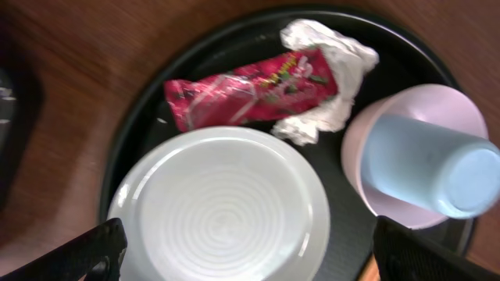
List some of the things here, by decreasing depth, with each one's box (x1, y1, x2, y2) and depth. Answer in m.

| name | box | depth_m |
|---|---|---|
| black round tray | [99, 5, 473, 281] | 0.235 |
| white plastic lid | [109, 127, 330, 281] | 0.227 |
| pink cup | [341, 84, 488, 229] | 0.215 |
| crumpled white tissue | [272, 20, 379, 145] | 0.211 |
| red snack wrapper | [164, 48, 338, 132] | 0.208 |
| black plastic object | [0, 30, 43, 209] | 0.193 |
| light blue cup | [361, 115, 500, 219] | 0.161 |

